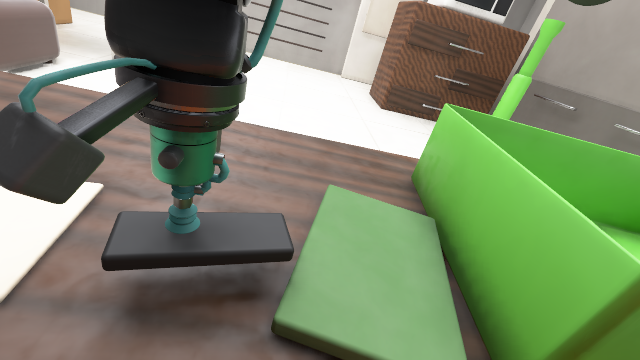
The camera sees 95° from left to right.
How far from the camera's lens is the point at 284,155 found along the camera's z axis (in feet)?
1.58

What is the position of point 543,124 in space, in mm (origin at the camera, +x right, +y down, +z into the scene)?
(1687, -419, 2211)

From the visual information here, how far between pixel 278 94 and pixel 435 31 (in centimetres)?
131.7

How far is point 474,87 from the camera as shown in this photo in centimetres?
252.3

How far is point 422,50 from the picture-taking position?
2.36 meters

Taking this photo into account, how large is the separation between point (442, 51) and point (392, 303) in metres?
2.57

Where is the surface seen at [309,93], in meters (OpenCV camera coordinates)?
(-0.088, -0.724, 2.451)

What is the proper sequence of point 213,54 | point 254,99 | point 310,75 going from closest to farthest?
point 213,54 < point 254,99 < point 310,75

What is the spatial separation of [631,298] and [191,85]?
0.856ft

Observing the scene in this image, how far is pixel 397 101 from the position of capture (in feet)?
8.35

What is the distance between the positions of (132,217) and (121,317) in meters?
0.07

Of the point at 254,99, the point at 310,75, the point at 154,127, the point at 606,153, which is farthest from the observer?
the point at 310,75

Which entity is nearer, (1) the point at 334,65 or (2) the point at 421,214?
(2) the point at 421,214

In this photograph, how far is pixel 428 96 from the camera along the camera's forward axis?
8.329ft

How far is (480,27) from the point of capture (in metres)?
2.30

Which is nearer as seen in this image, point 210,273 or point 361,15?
point 210,273

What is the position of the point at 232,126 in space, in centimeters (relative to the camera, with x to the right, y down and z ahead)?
(-15.8, -9.7, 53.1)

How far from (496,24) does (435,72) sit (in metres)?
0.55

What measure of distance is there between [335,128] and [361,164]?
1.35 meters

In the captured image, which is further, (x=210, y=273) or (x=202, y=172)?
(x=210, y=273)

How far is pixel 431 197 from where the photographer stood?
1.382 ft

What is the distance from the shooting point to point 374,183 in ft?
1.56

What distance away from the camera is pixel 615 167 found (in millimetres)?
494
